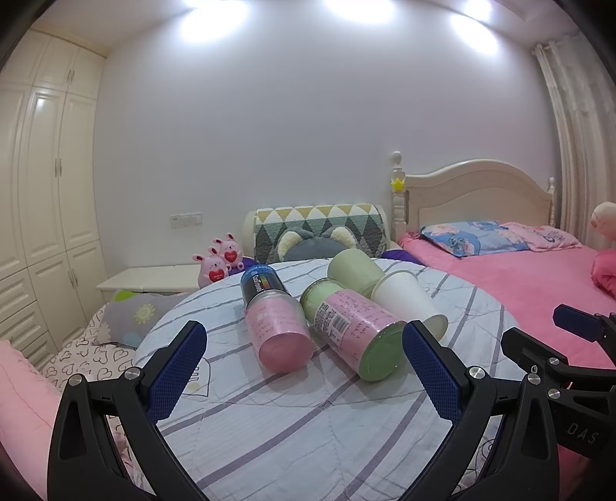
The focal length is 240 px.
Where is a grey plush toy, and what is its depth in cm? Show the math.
Position in the image: (298, 244)
Edges: (277, 246), (356, 239)
Span in pixels = √((356 − 277)² + (246 − 239)²) = 79 px
Real span ≈ 36.4 cm
Distance = focal length × real span / span in pixels = 240 × 36.4 / 79 = 110.6 cm
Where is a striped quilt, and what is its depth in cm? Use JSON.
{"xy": [313, 434], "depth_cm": 14.3}
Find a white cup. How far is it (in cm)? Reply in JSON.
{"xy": [399, 293], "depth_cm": 25.2}
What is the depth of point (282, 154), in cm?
124.2
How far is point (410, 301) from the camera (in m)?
0.235
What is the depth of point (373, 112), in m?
1.151
